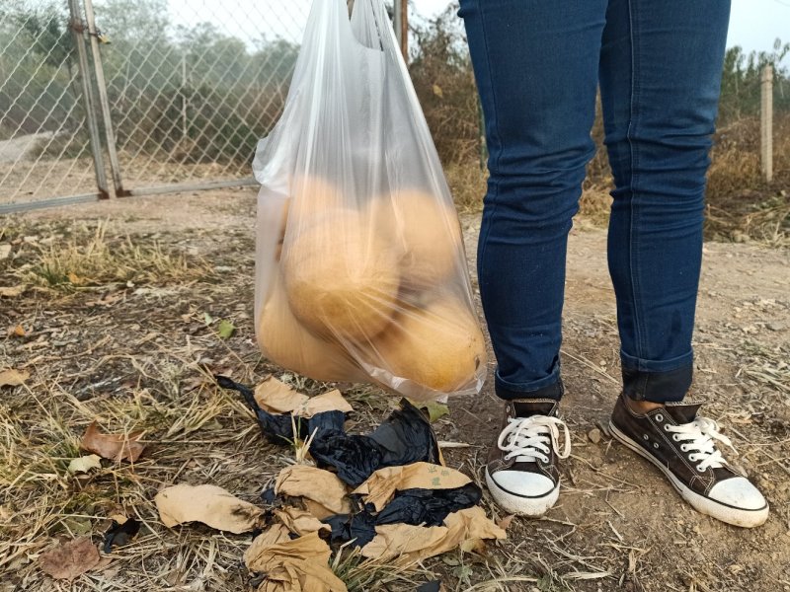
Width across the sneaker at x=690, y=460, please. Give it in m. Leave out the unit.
0.10

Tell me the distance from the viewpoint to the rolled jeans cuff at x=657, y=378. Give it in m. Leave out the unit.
1.40

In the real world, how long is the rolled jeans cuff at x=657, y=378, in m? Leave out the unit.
0.10

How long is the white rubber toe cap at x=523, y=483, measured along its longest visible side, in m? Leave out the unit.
0.08

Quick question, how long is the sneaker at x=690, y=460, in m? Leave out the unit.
0.26

